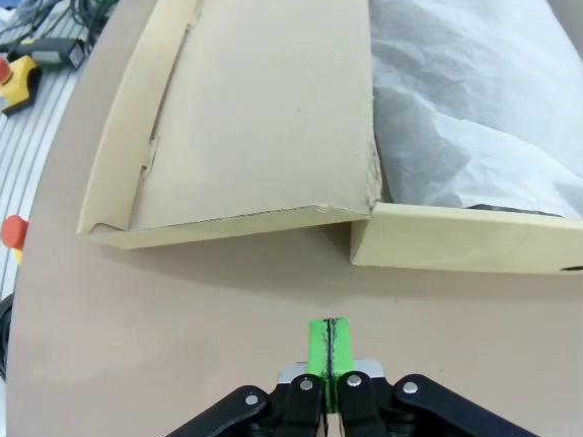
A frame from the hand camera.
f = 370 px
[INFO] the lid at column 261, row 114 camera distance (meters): 0.21
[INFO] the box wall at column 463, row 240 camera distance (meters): 0.17
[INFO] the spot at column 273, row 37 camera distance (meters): 0.23
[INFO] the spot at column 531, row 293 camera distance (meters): 0.24
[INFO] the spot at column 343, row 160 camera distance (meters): 0.16
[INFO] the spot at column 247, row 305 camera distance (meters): 0.26
